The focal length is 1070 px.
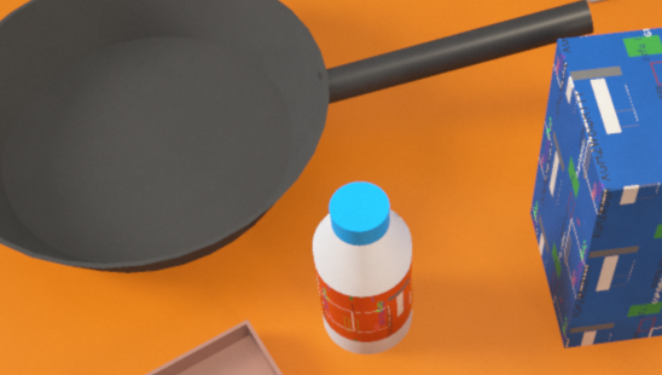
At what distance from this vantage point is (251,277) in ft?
2.094

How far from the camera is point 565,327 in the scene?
584mm

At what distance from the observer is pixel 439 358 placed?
598 mm

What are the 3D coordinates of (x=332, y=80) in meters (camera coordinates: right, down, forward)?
(0.001, -0.066, 0.666)

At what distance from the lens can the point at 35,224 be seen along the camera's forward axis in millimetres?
666

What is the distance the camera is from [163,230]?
0.657 metres

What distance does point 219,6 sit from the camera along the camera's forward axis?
734 millimetres

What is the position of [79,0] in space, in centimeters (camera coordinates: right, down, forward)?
(-16.9, -12.6, 73.4)

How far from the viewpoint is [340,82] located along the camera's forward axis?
665mm

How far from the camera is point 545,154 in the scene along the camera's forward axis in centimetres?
58.7

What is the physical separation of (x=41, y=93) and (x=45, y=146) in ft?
0.152

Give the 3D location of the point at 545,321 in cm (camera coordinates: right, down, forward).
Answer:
(12.4, 7.7, 60.7)

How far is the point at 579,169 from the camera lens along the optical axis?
51.2 cm
